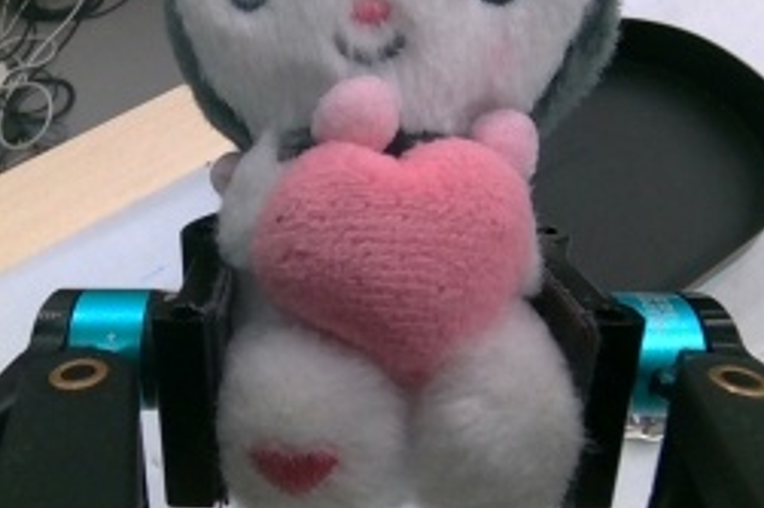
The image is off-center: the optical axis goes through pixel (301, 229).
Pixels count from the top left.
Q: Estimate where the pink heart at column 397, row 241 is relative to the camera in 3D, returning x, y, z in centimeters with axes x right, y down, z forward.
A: (0.8, 0.1, 5.4)
